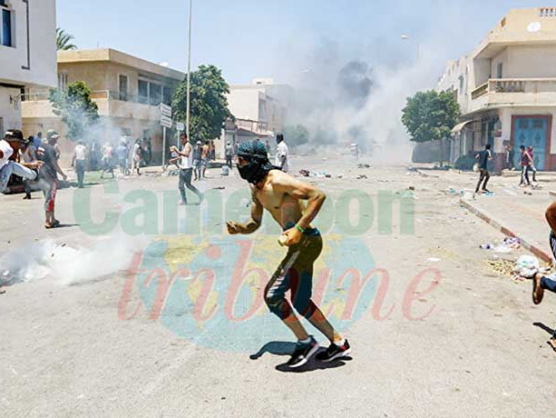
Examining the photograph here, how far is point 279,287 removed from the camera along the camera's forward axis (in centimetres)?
386

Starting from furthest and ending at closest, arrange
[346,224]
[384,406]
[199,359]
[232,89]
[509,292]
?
[232,89] → [346,224] → [509,292] → [199,359] → [384,406]

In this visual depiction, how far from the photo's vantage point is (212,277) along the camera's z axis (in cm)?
640

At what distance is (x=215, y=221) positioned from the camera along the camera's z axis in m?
10.9

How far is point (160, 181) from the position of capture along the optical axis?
23475 mm

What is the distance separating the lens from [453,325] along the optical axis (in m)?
5.00

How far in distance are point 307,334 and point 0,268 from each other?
4.03 meters

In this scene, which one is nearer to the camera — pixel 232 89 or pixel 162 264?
pixel 162 264

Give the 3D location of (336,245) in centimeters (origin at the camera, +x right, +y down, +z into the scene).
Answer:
(84, 53, 871)

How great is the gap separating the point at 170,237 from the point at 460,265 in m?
4.10

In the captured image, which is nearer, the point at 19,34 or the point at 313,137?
the point at 19,34

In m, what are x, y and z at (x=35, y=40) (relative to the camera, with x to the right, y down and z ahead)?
(-8.07, -5.60, 19.83)

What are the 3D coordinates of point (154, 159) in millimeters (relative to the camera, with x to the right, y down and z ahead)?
(-7980, -3193, 38740)

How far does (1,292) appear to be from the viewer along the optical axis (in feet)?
18.9

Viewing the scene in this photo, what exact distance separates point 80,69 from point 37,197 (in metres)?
19.5

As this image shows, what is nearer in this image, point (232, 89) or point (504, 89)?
point (504, 89)

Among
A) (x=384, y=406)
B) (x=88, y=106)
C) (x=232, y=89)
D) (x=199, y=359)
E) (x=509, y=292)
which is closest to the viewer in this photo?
(x=384, y=406)

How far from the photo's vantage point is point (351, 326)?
4884 millimetres

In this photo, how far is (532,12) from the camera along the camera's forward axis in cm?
3199

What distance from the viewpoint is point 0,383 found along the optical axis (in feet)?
11.7

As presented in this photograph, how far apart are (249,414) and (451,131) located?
4030 cm

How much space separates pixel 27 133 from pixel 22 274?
2782 centimetres

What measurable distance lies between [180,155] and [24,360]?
981cm
